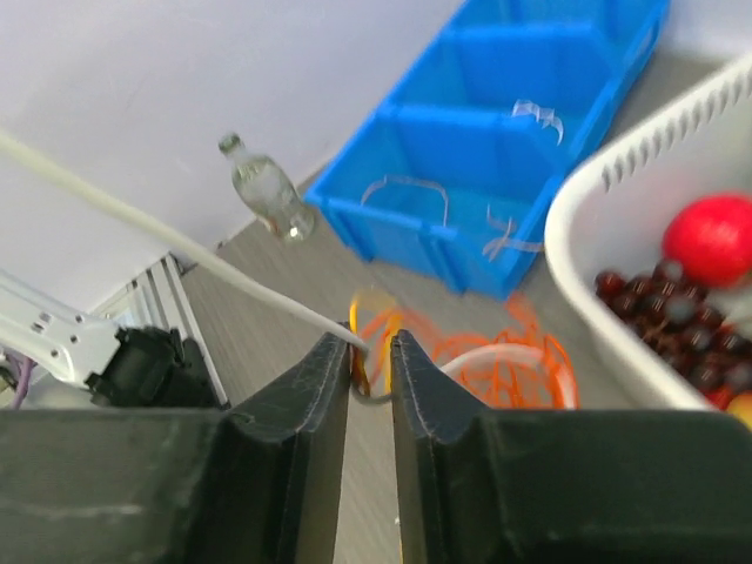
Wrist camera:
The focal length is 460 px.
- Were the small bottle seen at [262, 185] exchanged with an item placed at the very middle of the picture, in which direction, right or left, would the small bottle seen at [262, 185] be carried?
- right
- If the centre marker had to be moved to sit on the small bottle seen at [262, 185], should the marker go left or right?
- left
